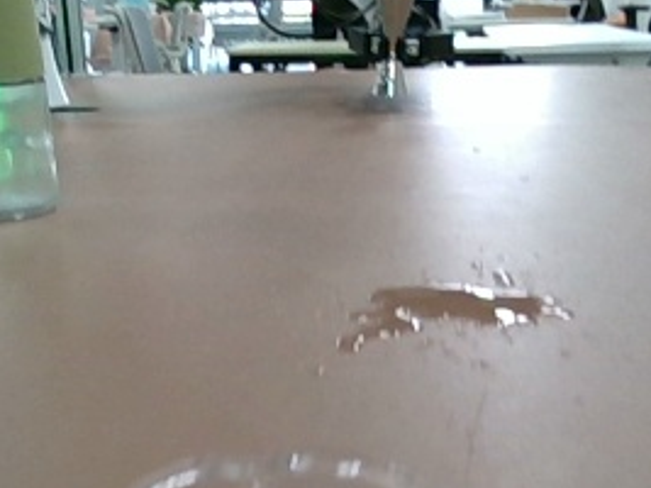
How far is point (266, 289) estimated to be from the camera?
44.3 cm

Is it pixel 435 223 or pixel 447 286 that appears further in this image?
pixel 435 223

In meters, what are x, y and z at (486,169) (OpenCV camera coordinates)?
(0.124, -0.056, 0.742)

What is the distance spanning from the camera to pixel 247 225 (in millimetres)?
569

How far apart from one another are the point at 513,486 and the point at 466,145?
64.3 cm

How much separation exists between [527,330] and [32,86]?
36.8cm

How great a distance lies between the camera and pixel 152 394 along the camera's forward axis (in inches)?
12.69

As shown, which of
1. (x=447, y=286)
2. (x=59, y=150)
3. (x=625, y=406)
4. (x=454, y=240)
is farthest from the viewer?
(x=59, y=150)

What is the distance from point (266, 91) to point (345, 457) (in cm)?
119.3

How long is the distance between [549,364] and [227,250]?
22.1cm

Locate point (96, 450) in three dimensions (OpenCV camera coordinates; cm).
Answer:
(-6.9, 6.2, 28.0)

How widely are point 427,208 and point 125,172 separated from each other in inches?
10.86

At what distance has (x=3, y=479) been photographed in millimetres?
263

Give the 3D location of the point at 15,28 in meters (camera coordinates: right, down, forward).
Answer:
(-0.186, -0.128, 0.581)

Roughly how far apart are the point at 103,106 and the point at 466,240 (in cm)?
82.0

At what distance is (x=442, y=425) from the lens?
293 millimetres

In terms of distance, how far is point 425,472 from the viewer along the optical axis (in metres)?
0.262

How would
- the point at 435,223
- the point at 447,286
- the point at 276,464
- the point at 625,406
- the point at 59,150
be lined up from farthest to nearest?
the point at 59,150 → the point at 435,223 → the point at 447,286 → the point at 625,406 → the point at 276,464

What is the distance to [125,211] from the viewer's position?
24.21 inches

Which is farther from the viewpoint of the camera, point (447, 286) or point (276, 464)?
point (447, 286)

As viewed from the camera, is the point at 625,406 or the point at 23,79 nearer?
the point at 625,406

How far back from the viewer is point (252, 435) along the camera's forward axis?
288 millimetres

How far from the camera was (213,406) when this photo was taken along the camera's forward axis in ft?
1.015
